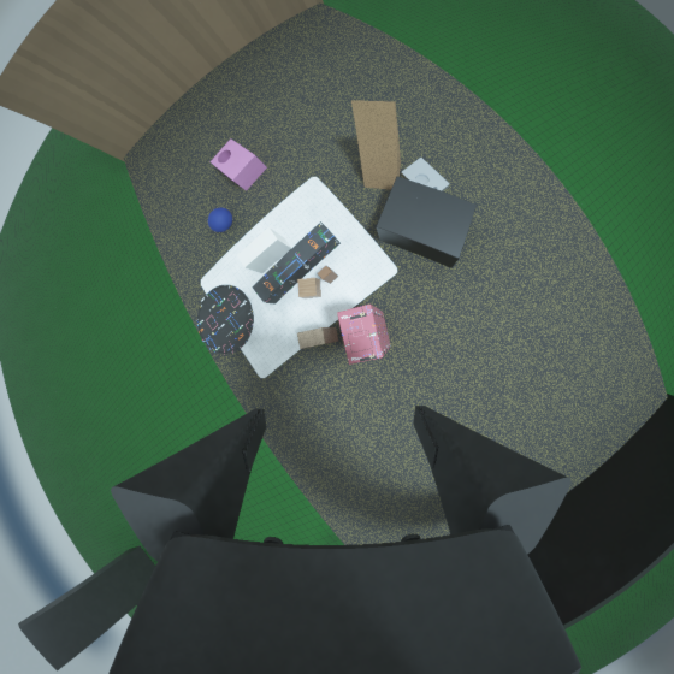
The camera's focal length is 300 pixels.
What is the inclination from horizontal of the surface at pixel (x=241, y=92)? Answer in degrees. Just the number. 0
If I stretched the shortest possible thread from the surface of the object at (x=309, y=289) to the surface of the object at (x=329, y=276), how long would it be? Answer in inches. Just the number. 0.4
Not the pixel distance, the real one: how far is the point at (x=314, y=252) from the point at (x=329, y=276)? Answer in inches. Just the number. 2.0
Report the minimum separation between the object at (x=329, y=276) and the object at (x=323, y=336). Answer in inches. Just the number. 3.3
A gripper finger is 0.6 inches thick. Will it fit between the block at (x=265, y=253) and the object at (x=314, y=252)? yes
